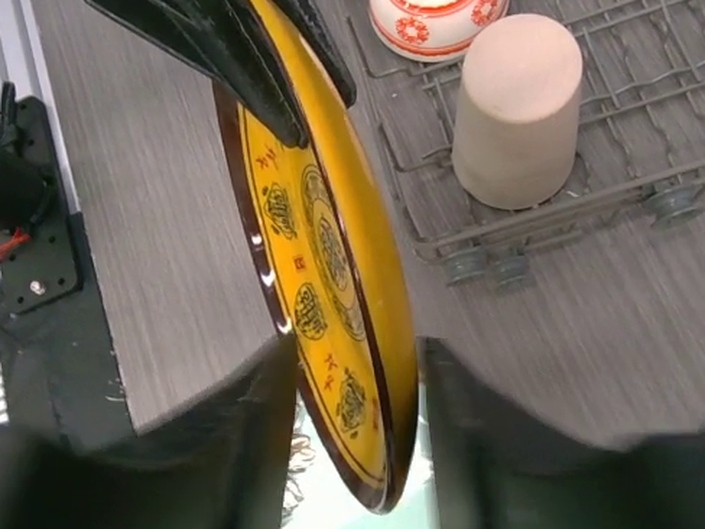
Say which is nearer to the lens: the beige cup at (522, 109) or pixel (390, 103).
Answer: the beige cup at (522, 109)
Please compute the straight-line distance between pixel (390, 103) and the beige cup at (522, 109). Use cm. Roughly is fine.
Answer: 19 centimetres
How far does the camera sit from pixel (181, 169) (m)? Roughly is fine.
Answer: 0.49 metres
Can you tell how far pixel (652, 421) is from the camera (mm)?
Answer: 355 millimetres
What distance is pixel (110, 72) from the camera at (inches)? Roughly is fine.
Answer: 21 inches
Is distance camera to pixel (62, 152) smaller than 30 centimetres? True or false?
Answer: false
